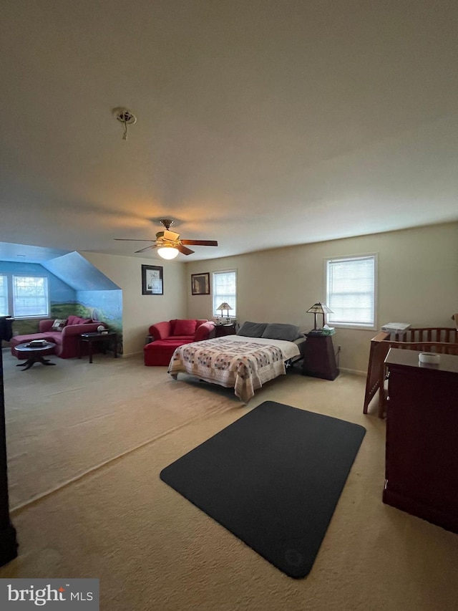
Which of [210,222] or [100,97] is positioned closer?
[100,97]

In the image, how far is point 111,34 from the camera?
0.97m

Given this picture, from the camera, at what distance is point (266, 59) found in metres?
1.08

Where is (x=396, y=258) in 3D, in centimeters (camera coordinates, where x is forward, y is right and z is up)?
(392, 266, 75)

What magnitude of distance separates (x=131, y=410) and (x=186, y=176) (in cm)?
273

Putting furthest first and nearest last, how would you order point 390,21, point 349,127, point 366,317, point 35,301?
point 35,301
point 366,317
point 349,127
point 390,21

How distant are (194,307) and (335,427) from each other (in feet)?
16.7

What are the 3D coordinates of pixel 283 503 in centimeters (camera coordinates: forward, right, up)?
(169, 37, -135)

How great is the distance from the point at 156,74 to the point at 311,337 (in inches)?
153

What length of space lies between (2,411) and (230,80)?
2.09 meters

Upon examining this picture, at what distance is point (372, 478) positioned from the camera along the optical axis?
190 centimetres

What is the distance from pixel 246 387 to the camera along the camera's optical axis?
10.5ft

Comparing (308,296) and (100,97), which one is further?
(308,296)

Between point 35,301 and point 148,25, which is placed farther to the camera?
point 35,301

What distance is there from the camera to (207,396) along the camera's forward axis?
11.5 ft

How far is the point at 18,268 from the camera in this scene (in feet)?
22.5

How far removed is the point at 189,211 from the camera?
2973mm

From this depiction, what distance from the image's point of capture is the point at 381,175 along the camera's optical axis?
2.10m

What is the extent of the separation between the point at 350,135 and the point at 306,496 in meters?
2.45

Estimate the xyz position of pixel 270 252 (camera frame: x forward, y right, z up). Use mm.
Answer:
(5387, 899, 1157)

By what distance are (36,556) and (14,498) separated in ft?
1.97

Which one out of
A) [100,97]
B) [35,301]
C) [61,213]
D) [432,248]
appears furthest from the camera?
[35,301]

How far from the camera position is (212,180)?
7.17 ft
